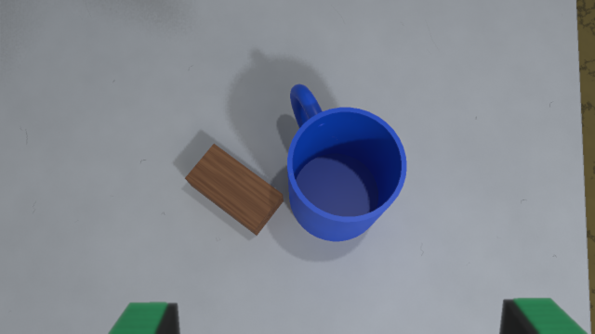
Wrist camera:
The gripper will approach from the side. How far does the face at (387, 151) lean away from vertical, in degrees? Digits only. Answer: 0
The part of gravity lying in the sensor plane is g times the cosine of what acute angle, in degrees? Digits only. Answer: 75
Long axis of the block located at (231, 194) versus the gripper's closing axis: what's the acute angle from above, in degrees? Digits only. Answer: 38
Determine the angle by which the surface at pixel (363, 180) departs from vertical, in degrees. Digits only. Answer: 90
